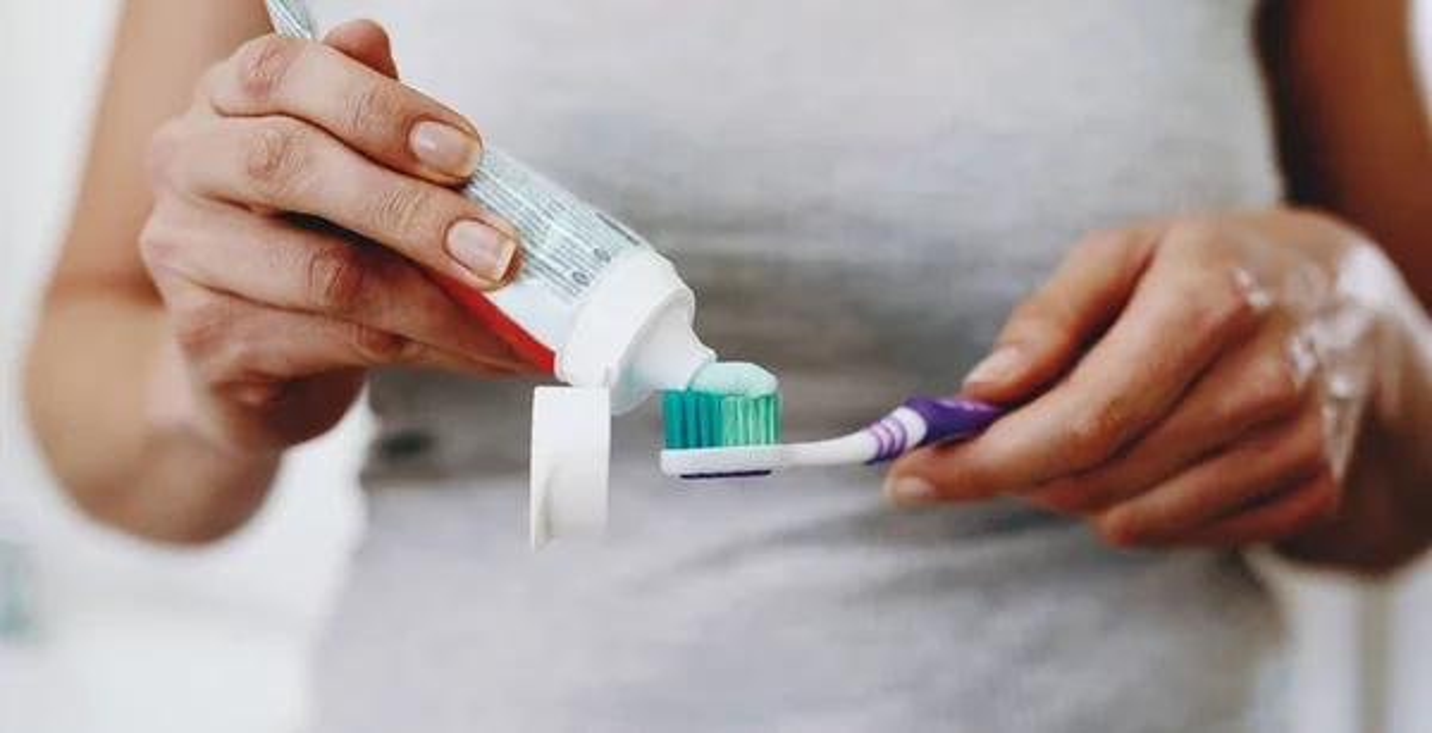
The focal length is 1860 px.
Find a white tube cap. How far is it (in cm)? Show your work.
Pixel: (569, 464)
Edges: (566, 538), (573, 387)
Size in pixels = sqrt((573 - 566)^2 + (538 - 387)^2) = 151 px
Actual size: about 3.5 cm
Distance from the camera = focal length * actual size / size in pixels = 1860 * 3.5 / 151 = 43.1 cm
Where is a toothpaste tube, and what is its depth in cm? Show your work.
Pixel: (583, 292)
Edges: (471, 180), (679, 387)
Size in pixels = sqrt((679 - 471)^2 + (387 - 180)^2) = 293 px
Actual size: about 6.8 cm
Distance from the camera = focal length * actual size / size in pixels = 1860 * 6.8 / 293 = 43.2 cm
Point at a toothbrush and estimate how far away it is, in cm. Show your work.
Pixel: (822, 452)
Edges: (662, 452), (1003, 414)
Size in pixels = sqrt((1003 - 662)^2 + (452 - 414)^2) = 343 px
Actual size: about 8.9 cm
Distance from the camera = focal length * actual size / size in pixels = 1860 * 8.9 / 343 = 48.3 cm
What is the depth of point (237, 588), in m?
0.585
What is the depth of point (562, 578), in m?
0.548
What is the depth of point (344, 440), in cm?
55.3
